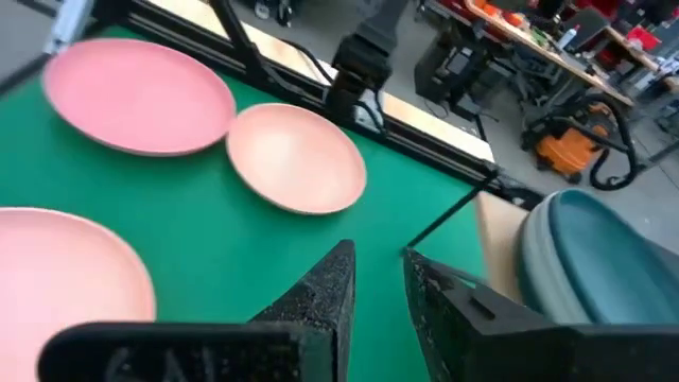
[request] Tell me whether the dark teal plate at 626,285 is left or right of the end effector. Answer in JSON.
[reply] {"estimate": "right"}
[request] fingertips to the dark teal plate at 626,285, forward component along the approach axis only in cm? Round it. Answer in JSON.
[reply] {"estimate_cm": 14}
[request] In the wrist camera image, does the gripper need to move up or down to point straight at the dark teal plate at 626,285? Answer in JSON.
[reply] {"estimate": "down"}
